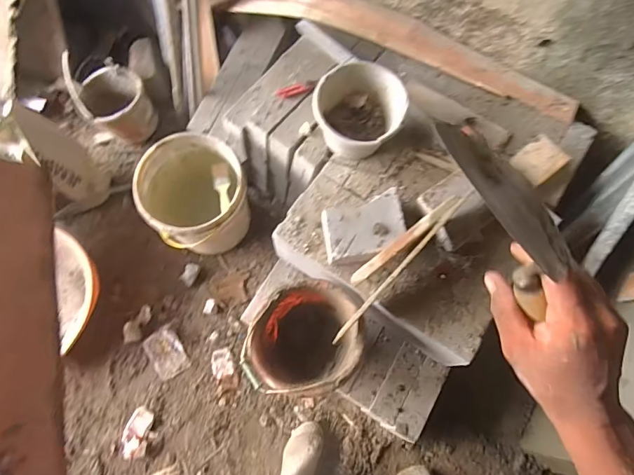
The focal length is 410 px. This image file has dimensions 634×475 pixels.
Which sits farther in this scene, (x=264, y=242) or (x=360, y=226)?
(x=264, y=242)

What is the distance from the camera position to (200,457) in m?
1.28

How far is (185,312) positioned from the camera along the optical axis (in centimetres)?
142.8

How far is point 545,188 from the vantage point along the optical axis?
1152mm

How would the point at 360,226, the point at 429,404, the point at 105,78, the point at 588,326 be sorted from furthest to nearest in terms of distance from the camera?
1. the point at 105,78
2. the point at 429,404
3. the point at 360,226
4. the point at 588,326

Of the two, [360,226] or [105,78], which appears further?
[105,78]

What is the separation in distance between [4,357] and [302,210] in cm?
74.1

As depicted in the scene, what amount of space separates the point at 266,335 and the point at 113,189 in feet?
2.87

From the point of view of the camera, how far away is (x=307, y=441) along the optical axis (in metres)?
1.26

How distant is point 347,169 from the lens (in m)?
1.17

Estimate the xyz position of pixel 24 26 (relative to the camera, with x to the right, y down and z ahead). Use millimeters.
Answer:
(-1025, -740, 1434)

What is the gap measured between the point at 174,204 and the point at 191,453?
2.588 ft

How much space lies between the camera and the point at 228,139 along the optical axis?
1.35 meters

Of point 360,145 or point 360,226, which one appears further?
point 360,145

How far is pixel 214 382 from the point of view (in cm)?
136.0

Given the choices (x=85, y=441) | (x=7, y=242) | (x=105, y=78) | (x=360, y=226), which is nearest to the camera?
(x=7, y=242)

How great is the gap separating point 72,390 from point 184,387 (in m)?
0.36

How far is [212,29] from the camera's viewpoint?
1.48m

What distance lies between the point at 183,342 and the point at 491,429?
1056mm

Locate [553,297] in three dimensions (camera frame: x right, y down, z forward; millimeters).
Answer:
(178, 45, 309)

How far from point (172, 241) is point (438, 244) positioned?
82.4cm

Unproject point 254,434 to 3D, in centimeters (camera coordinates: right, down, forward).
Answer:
(-19.9, 63.1, 131.0)

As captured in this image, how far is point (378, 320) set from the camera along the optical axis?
124.4 cm
